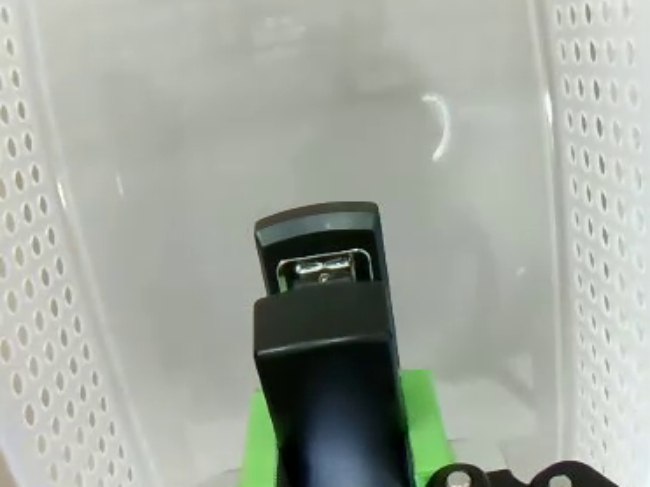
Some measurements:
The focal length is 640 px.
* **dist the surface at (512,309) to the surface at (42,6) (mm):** 213
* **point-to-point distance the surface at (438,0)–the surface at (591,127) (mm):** 68
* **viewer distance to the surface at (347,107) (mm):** 219
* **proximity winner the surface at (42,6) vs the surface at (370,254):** surface at (370,254)
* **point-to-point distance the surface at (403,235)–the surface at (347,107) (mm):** 51
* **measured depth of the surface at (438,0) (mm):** 207
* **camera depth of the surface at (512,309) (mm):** 240
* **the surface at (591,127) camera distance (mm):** 191
